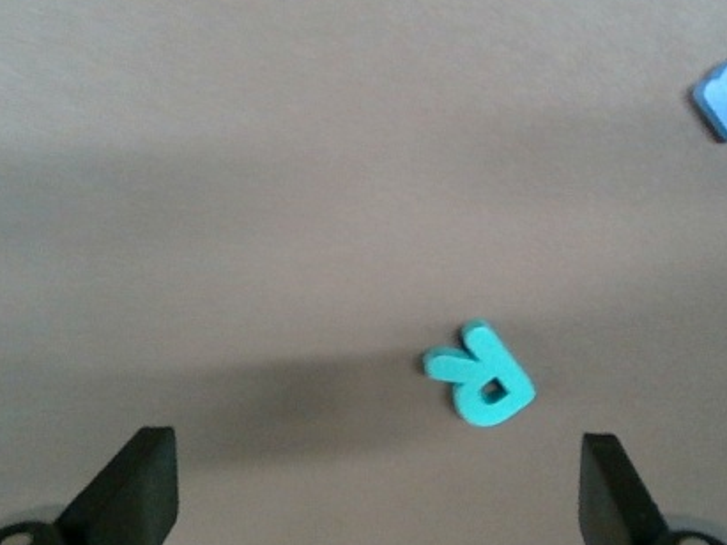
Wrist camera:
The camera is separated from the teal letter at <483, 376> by twenty-four centimetres.
